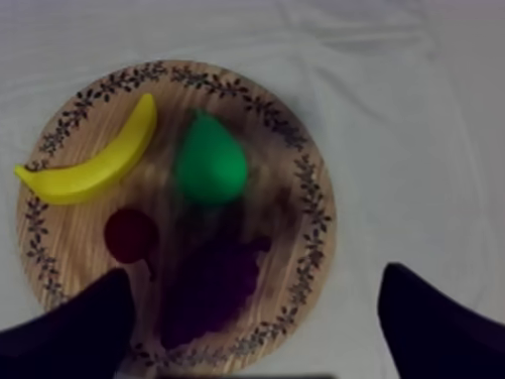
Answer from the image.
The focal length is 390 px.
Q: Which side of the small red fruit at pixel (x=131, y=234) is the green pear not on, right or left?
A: left
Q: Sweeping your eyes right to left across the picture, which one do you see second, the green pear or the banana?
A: the banana
